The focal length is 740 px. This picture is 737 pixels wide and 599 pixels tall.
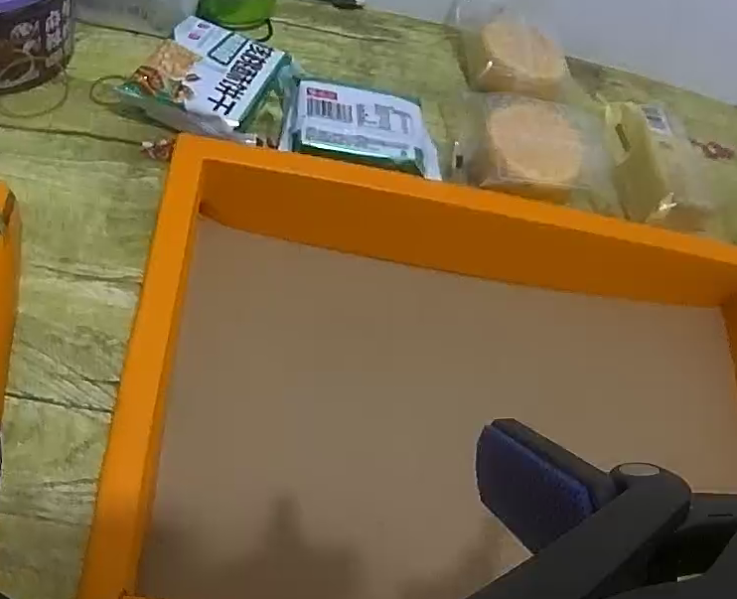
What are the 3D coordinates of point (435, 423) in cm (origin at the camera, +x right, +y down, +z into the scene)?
(3.6, 6.5, 38.7)

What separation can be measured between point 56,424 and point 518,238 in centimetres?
27.1

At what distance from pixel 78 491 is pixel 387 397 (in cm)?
16.3

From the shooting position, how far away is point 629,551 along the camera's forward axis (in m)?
0.082

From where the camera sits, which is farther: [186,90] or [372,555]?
[186,90]

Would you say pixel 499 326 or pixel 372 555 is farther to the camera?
pixel 499 326

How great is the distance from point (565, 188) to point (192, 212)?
0.242 m

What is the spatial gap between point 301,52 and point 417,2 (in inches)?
4.64

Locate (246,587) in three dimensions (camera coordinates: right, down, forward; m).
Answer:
(-0.051, 0.131, 0.316)

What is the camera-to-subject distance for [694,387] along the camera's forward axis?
0.448m

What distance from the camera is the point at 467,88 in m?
0.551

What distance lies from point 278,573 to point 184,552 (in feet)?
0.144

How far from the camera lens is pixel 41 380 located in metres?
0.341

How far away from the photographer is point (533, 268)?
0.445 m

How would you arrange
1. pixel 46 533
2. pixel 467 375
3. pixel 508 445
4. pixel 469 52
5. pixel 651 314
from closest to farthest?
pixel 508 445, pixel 46 533, pixel 467 375, pixel 651 314, pixel 469 52

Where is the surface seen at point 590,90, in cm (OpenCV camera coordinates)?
(19.2, -17.1, 59.5)

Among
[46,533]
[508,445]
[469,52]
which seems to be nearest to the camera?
[508,445]

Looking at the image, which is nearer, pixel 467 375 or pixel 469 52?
pixel 467 375

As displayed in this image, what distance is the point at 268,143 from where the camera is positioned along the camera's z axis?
466mm

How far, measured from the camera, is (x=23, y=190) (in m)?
0.399

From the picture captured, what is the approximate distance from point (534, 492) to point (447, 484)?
25.8cm

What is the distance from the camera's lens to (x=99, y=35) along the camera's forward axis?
0.486 m

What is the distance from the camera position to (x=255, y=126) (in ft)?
1.534
